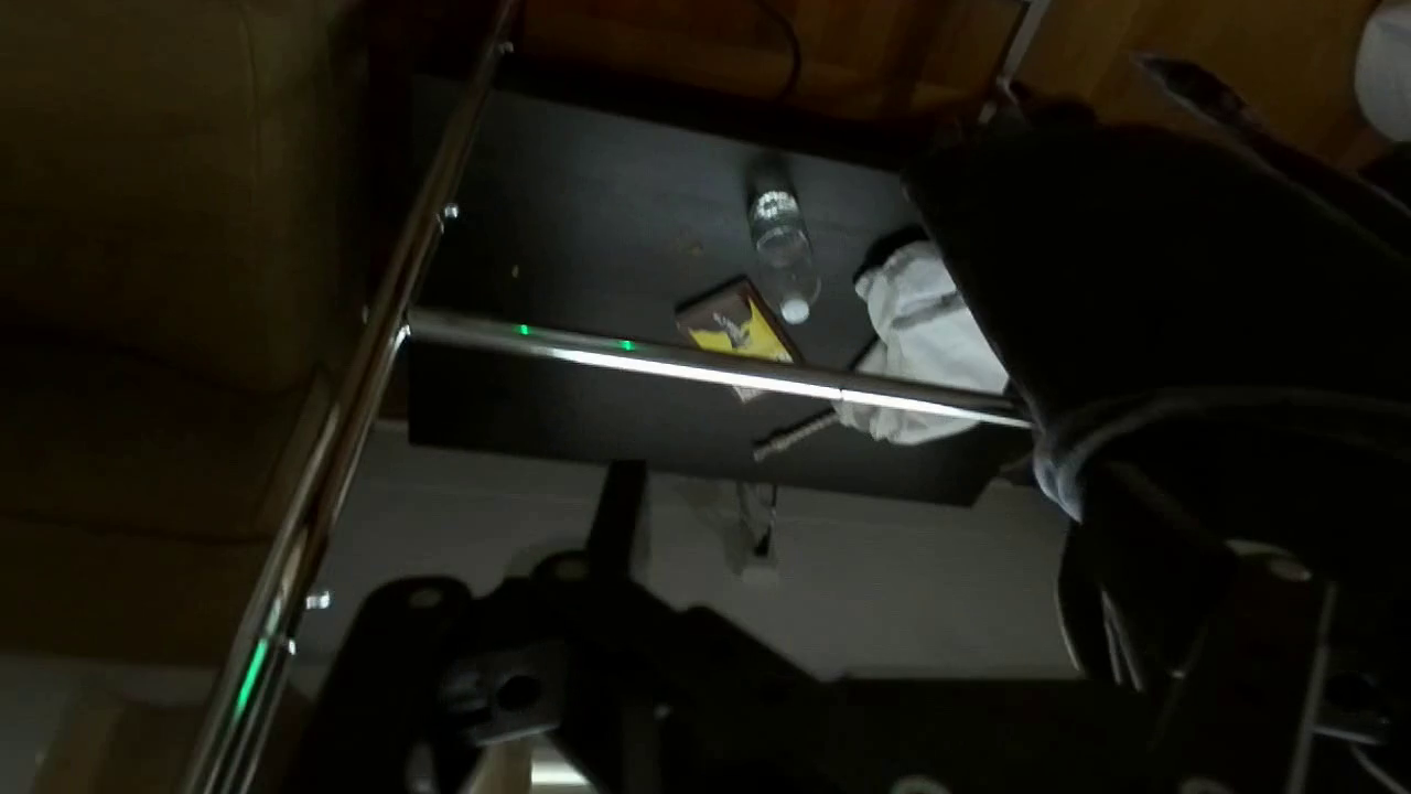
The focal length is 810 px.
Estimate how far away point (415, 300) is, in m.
0.541
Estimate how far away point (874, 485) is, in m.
1.302
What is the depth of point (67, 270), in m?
0.922
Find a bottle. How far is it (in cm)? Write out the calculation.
Position in the image: (790, 285)
Endpoints: (759, 259), (810, 246)
Size in pixels = sqrt((810 - 759)^2 + (259 - 246)^2) = 53 px
True size ≈ 5.7 cm
Distance = focal length * true size / size in pixels = 810 * 5.7 / 53 = 87.1 cm
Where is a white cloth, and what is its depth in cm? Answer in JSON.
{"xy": [933, 349], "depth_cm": 100.1}
